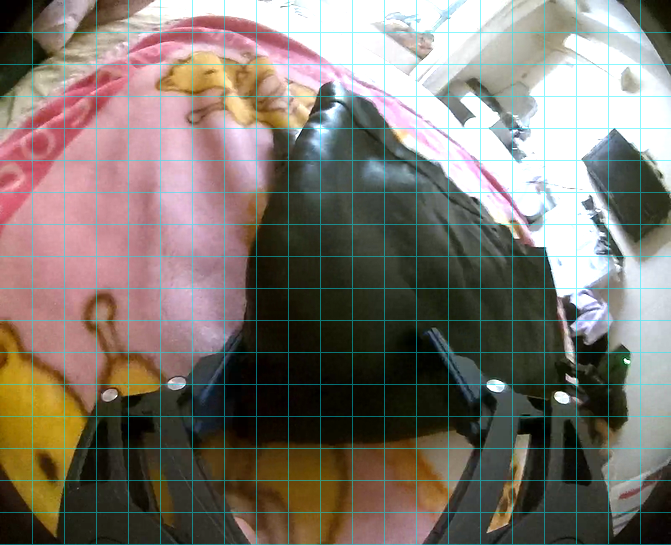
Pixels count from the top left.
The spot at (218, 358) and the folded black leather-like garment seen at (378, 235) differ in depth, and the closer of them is the spot at (218, 358).
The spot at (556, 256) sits 44 inches from the camera.
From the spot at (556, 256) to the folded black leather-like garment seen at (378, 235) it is 64 inches.
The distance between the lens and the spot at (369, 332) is 4 inches.
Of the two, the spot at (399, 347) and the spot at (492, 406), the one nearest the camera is the spot at (492, 406).
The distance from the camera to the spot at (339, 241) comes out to 4 inches.
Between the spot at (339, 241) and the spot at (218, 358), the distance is 3 inches.
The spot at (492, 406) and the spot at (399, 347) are 2 inches apart.
